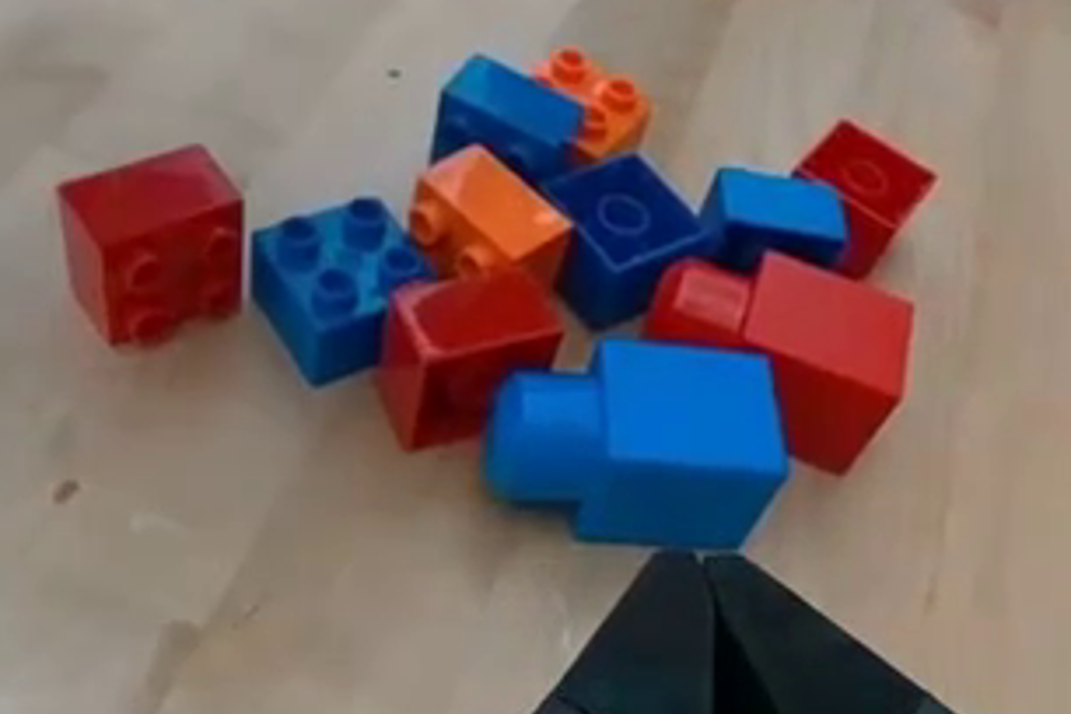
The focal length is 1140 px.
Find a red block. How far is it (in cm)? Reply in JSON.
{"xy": [152, 215], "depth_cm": 22.6}
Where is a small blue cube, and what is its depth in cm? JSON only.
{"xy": [502, 113], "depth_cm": 27.0}
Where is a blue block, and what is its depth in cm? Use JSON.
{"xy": [334, 257], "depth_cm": 24.7}
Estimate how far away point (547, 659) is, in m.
0.223
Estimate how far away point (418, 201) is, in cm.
25.5
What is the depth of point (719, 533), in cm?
24.1
